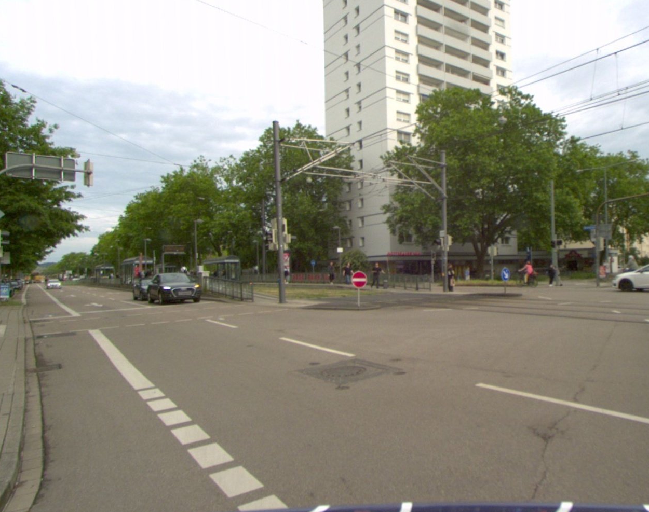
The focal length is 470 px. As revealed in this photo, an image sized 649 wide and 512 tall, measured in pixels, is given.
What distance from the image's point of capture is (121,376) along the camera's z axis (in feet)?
29.9

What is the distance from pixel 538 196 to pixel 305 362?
3828 centimetres

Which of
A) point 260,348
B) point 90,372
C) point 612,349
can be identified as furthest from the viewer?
point 260,348

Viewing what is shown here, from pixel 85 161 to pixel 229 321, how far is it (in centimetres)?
720

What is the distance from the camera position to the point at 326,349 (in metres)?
9.78

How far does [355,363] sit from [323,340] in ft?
9.37

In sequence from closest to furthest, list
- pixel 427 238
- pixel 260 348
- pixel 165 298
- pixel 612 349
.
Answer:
pixel 612 349
pixel 260 348
pixel 165 298
pixel 427 238

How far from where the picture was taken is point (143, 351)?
11.5 metres

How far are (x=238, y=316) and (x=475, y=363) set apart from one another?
11660mm

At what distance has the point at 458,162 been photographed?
41.4 meters

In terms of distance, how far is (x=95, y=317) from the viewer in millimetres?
20741

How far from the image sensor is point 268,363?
9048mm

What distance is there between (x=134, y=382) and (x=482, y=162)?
131 ft

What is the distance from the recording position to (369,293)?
86.6ft

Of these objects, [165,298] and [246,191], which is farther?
[246,191]

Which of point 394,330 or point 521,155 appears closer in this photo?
point 394,330

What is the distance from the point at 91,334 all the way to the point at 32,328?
13.1ft

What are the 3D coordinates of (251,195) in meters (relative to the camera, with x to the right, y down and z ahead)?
(-8.94, -8.09, 67.22)

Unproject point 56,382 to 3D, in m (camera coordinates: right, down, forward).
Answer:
(-4.47, 2.20, 9.15)

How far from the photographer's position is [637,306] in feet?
47.9

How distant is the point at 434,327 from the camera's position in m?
12.2

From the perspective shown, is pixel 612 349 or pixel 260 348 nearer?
pixel 612 349

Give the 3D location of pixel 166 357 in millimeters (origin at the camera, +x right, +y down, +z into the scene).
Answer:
(-3130, 2131, 10631)
